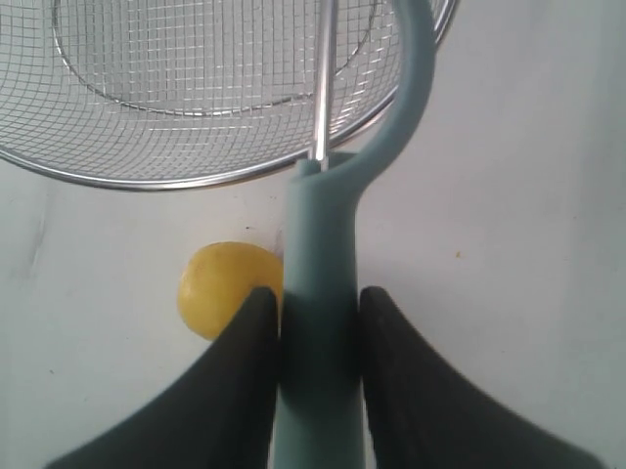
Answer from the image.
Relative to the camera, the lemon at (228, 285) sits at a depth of 25.3 centimeters.
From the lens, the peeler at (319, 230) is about 11.0 centimeters away.
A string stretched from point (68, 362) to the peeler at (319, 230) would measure 30.6 centimeters.
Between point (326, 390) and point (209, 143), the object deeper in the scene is point (209, 143).
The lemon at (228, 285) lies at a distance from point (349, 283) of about 15.4 centimeters.
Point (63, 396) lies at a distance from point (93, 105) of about 20.5 centimeters.
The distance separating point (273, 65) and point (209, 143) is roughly 6.1 centimeters.
